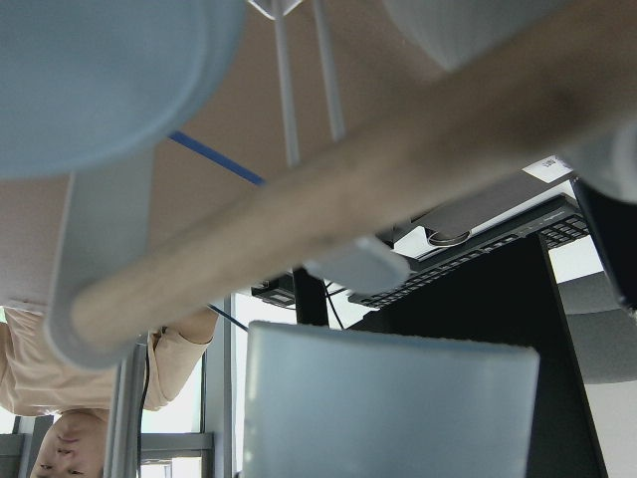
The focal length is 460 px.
Does the camera see the surface at (440,401) from a shorter distance than the surface at (550,371)? -> Yes.
The surface at (243,220) and the surface at (47,207): which one is nearer to the camera? Answer in a sentence. -> The surface at (243,220) is in front.
Estimate the camera's range to the surface at (183,334). Report lengths in metres. Answer in a sentence. -> The camera is 1.210 metres from the surface at (183,334).
Does the surface at (500,329) appear deeper in the image than the surface at (19,335)? -> No.
Q: distance between the surface at (440,401) and the surface at (183,334) (metres)? Tell me briefly. -> Approximately 1.208 metres.
From the surface at (47,207), how far is the surface at (550,371) (metres)? Tell me briefly. -> About 0.421 metres, straight-line.
